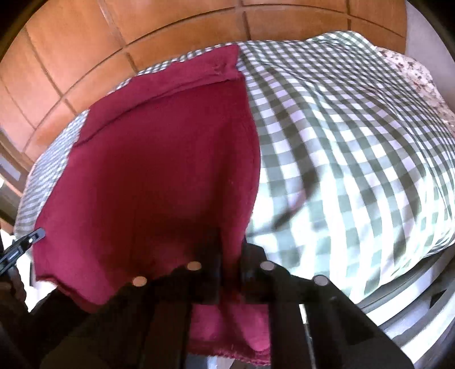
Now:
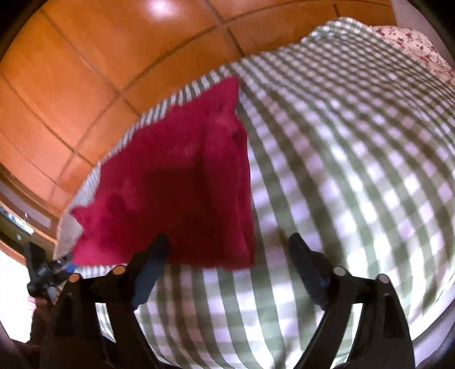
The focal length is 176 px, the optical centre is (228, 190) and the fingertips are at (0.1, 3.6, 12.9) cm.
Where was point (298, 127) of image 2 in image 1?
[288, 93]
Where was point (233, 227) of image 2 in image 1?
[228, 149]
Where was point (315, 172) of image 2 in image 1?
[297, 120]
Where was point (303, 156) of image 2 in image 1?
[289, 111]
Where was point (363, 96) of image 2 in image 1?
[348, 89]
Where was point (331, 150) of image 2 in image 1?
[312, 111]
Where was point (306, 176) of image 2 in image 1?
[289, 123]
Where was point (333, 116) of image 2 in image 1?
[318, 94]
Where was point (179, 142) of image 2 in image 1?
[177, 84]
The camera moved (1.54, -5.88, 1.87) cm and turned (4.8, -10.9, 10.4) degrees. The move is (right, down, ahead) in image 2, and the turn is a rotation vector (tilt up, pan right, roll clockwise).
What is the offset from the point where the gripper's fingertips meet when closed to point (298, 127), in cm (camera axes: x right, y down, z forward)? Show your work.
In image 1: (288, 93)
Lens distortion: too large to triangulate
Depth ≈ 17.0 cm
Right of the camera ≈ 7.6 cm
Down from the camera ≈ -6.9 cm
Offset = (right, down, depth) - fingertips = (7.6, -6.9, 17.0) - (0.1, 3.6, 12.9) = (7.5, -10.5, 4.1) cm
Between the fingers? no
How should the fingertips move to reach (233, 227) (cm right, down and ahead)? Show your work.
In image 1: (228, 149)
Lens distortion: small
Without the rotation = (228, 149) rotated by (-4.8, 10.9, -10.4) degrees = (255, 161)
Shift in y = 161 - 227 = -66 px
Pixels from centre = 161 - 190 = -29 px
Depth = (focal length × move down - pixels from centre × move ahead) / shift = (176 × (-5.88) - (-29) × 1.87) / (-66) = (-1034.88 - (-54.23)) / (-66) = -980.65 / (-66) = 14.9 cm
Right of the camera = (x - centre x) × depth / focal length = (233 - 228) × 14.9 / 176 = 0.4 cm
Down from the camera = (y - centre y) × depth / focal length = (227 - 190) × 14.9 / 176 = 3.1 cm
Offset = (right, down, depth) - fingertips = (0.4, 3.1, 14.9) - (0.1, 3.6, 12.9) = (0.3, -0.5, 2.0) cm
Between the fingers? no
